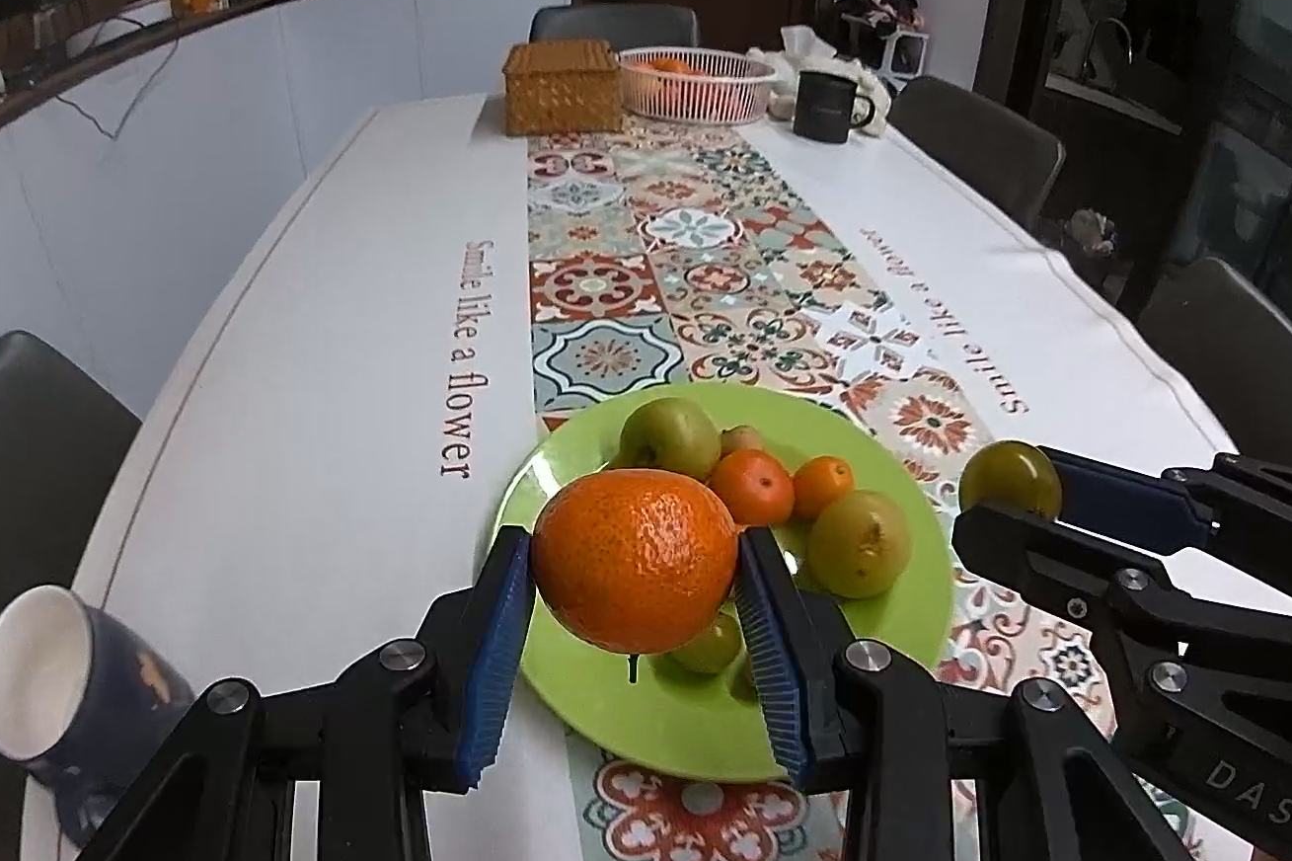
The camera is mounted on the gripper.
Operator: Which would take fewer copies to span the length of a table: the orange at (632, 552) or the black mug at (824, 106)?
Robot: the black mug
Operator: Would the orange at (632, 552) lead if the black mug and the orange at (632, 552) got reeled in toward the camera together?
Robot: yes
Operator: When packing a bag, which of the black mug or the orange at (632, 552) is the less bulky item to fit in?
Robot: the orange
